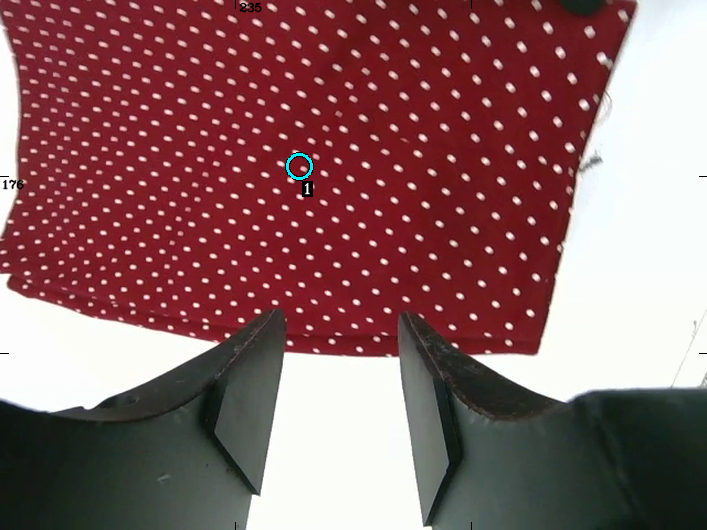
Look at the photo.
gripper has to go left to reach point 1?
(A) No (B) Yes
B
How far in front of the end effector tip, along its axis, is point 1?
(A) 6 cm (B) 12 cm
B
